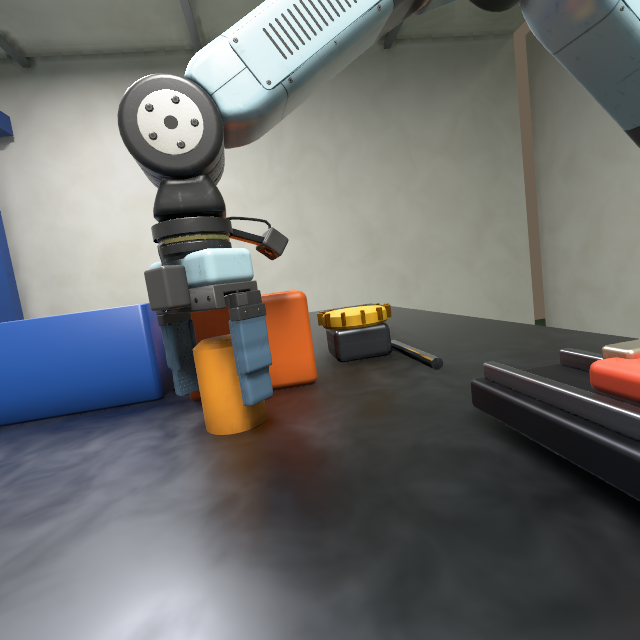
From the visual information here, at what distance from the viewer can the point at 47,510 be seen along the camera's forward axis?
0.242 m

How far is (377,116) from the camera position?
341.0 cm

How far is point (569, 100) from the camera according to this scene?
10.866 ft

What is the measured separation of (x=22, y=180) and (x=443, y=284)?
3.886 m

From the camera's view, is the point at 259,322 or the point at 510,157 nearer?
the point at 259,322

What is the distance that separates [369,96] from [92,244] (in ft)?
9.358

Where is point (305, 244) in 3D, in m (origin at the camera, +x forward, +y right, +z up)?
(3.414, -0.137, 0.714)

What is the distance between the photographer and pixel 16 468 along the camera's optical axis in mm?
319

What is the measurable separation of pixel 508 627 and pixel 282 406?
11.23 inches

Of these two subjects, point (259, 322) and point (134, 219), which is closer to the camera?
point (259, 322)

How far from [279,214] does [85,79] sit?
6.359 ft

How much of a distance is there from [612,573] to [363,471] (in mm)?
129

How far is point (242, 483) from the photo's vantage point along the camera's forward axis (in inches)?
9.55

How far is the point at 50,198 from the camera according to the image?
10.104 feet

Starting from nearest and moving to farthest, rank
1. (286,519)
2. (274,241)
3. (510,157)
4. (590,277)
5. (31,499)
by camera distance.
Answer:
(286,519) < (31,499) < (274,241) < (590,277) < (510,157)

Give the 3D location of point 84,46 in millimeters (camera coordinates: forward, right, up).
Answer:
(2938, -1917, 2227)

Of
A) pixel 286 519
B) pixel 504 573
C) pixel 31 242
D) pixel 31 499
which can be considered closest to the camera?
pixel 504 573

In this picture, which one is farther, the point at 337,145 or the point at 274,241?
the point at 337,145

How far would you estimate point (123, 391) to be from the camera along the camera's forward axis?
0.469m

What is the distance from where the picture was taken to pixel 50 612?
0.157 m

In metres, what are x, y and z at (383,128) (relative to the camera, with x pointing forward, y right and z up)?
(3.427, 0.603, 1.819)

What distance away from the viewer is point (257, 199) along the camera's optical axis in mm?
3319

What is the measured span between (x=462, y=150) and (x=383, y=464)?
399.1 cm
